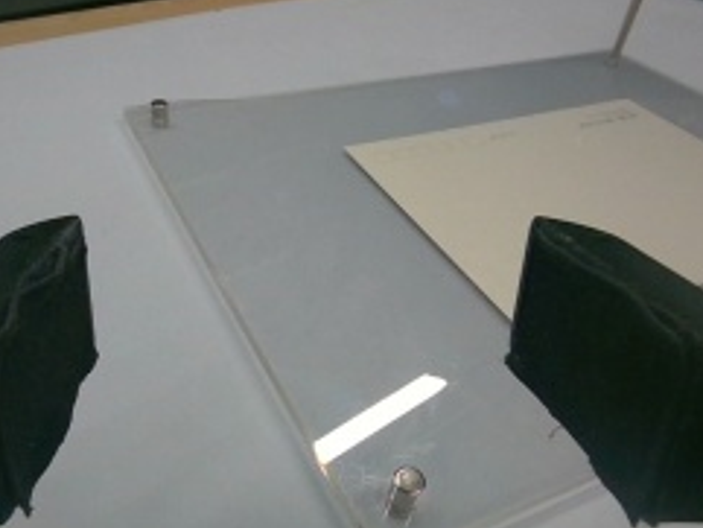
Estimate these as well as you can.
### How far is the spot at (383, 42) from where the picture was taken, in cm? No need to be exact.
44

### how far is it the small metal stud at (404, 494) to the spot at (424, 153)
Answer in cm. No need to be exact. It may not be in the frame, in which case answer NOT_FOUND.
19

